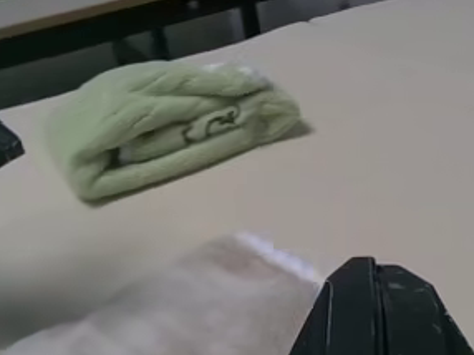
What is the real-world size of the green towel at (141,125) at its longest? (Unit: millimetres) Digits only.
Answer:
164
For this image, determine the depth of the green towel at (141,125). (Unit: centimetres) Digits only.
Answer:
45.4
